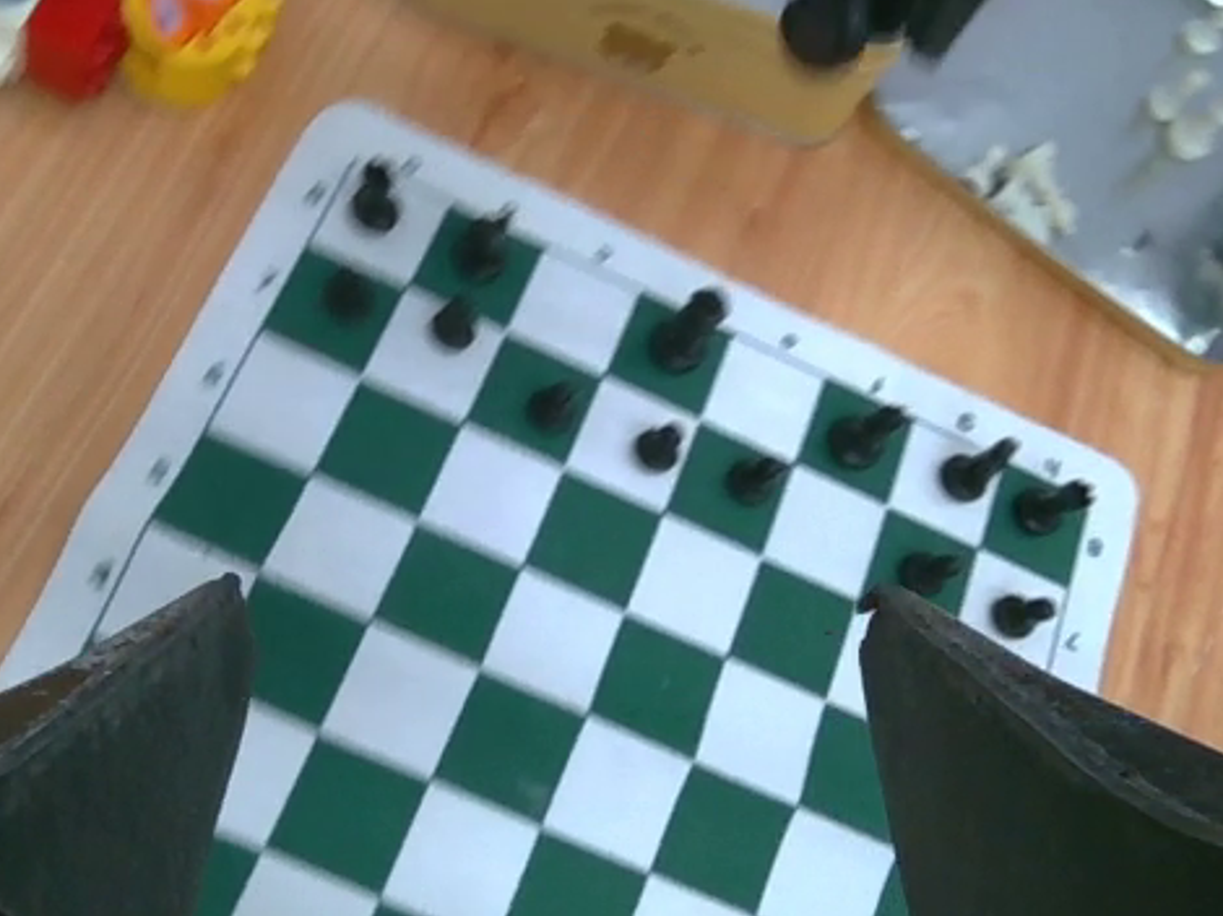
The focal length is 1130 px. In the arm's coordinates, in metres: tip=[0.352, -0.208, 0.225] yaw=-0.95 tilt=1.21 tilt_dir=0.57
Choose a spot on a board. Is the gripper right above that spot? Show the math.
Board: at (558, 878)
Spot straight below the gripper: (456, 746)
Gap right in the image ≈ 0.032 m
Gap up in the image ≈ -0.039 m
Image right, in the arm's axes = (cos(yaw), sin(yaw)) = (cos(-0.95), sin(-0.95)) = (0.582, -0.813)
Image up, in the arm's axes = (-sin(yaw), cos(yaw)) = (0.813, 0.582)
Move = gap right × image right + gap up × image up = 0.032 × (0.582, -0.813) + (-0.039) × (0.813, 0.582) = (-0.013, -0.049) m
New position = tip + move = (0.352, -0.208) + (-0.013, -0.049) = (0.339, -0.257) m
Length of the move = √((-0.013)² + (-0.049)²) = 0.051 m
Lined up (within 0.02 m)? 0.051 ≥ 0.02, so no
